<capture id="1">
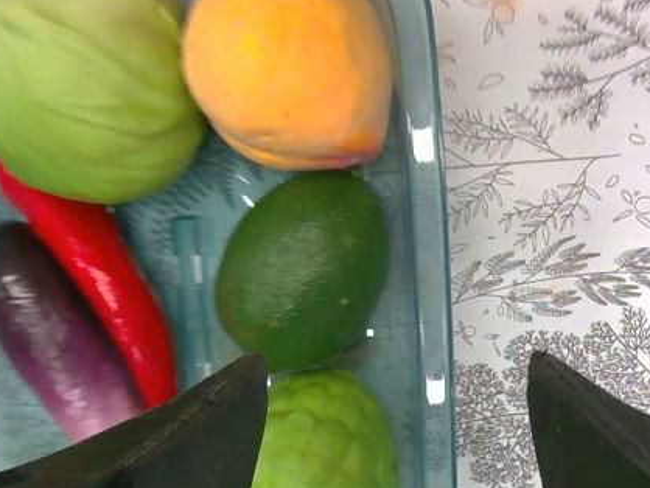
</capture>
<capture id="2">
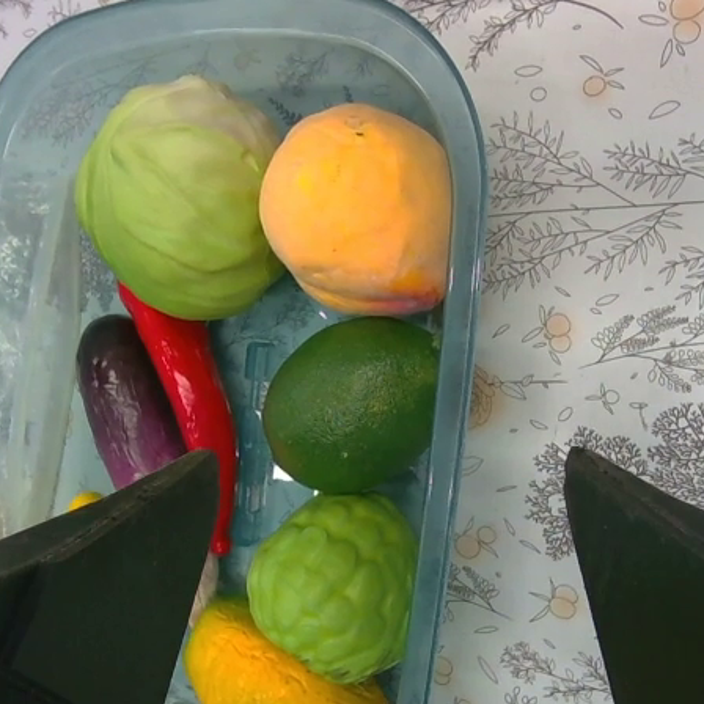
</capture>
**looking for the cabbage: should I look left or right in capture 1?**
Left.

